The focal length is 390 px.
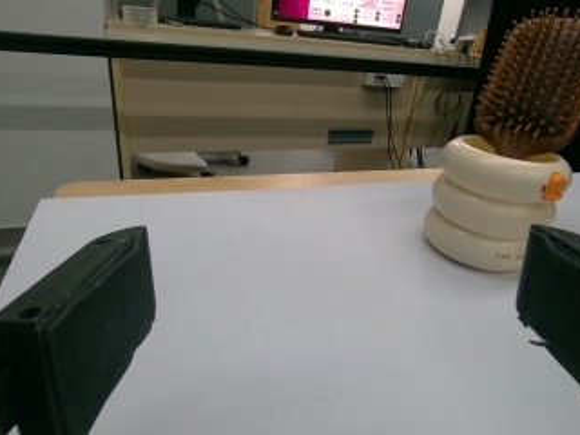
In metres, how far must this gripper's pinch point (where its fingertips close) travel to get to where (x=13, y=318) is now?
0.076

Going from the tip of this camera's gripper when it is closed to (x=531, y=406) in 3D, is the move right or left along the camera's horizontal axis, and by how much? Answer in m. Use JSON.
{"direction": "right", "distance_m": 0.124}

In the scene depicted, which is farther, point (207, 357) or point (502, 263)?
point (502, 263)

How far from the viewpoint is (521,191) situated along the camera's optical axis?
0.300m

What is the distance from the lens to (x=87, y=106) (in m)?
1.250

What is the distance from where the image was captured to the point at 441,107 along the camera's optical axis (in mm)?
1735

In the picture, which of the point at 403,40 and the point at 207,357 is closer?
the point at 207,357

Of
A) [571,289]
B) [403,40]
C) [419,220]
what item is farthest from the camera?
[403,40]

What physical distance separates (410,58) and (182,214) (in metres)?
1.369

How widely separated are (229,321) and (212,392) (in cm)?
5.5

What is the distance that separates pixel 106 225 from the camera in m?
0.351

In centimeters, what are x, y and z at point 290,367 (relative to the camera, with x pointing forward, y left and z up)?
(22.6, -0.1, -8.6)

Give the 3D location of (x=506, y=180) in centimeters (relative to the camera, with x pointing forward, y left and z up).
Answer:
(30.0, -16.7, 2.9)

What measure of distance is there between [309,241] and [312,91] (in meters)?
1.283

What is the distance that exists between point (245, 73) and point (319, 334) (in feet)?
4.300

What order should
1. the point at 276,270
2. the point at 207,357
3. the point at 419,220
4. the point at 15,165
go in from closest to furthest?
the point at 207,357
the point at 276,270
the point at 419,220
the point at 15,165

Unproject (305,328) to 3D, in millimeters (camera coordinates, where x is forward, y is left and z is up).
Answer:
(256, -10, -73)

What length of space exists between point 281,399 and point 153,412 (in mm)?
65

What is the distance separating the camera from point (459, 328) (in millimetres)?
269

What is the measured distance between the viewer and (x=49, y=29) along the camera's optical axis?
1.112 m

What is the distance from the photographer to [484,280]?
0.327 meters

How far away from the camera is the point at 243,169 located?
7.183 ft

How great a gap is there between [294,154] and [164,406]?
1927mm

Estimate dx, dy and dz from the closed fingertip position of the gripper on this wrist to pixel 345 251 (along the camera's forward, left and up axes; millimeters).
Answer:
(237, -39, -22)

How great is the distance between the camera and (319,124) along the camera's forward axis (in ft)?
5.281

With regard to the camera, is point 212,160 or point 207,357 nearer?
point 207,357

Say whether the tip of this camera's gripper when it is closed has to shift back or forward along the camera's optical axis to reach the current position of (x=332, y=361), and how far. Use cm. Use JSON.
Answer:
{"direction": "forward", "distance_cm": 11.9}
